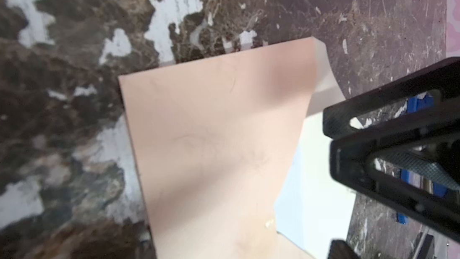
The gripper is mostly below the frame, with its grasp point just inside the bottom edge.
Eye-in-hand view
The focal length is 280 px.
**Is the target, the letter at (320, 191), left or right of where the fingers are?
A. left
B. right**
B. right

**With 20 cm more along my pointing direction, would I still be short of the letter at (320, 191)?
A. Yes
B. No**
B. No

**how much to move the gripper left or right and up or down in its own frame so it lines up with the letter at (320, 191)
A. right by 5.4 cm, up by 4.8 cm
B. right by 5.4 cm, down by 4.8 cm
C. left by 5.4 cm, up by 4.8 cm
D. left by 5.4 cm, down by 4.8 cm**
B. right by 5.4 cm, down by 4.8 cm

